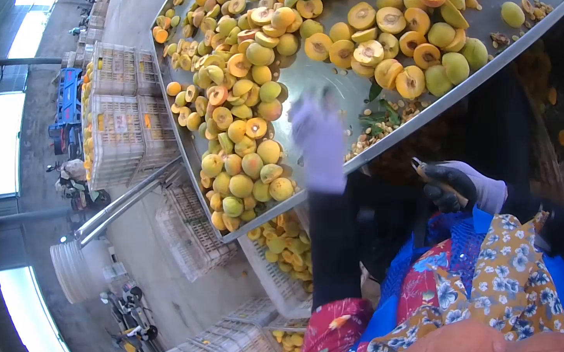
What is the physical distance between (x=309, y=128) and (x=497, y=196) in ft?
1.069

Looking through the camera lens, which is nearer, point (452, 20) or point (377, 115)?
point (452, 20)

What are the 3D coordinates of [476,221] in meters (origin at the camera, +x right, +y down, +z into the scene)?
(0.255, 0.067, 0.234)

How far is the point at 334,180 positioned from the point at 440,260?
0.198 meters

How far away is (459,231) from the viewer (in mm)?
237

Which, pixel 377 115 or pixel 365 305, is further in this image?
pixel 377 115

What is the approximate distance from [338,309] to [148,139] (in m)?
1.098

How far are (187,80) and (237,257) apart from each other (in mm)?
1053

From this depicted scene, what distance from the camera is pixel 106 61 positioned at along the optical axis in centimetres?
92.2

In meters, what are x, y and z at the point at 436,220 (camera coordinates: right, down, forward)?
(0.305, 0.097, 0.398)

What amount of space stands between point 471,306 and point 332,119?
0.964 feet

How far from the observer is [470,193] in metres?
0.287

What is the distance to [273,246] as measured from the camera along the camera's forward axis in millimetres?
928

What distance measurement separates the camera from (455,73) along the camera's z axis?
0.309 meters

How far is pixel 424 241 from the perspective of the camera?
394 millimetres

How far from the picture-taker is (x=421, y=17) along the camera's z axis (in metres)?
0.309

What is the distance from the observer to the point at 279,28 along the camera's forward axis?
1.601 feet

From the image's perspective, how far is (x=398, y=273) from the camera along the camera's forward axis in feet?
0.927

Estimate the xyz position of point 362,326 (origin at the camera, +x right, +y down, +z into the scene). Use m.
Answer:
(0.110, 0.223, 0.282)

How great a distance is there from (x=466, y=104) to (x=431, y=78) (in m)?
0.176
